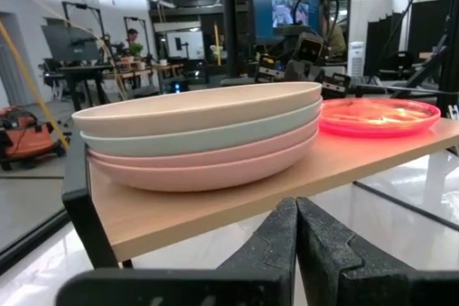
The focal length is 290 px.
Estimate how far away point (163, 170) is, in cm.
17.4
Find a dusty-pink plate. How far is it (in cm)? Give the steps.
Pixel: (229, 174)
Opposite edges: (110, 178), (302, 157)
Size in pixels = √((302 − 110)² + (178 − 157)²) = 193 px
Actual size ≈ 13.3 cm
Distance = focal length × actual size ÷ size in pixels = 290 × 13.3 ÷ 193 = 20.0 cm
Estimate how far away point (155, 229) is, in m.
0.163
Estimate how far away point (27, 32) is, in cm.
390.6
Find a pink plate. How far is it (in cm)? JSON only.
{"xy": [264, 147], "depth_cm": 18.5}
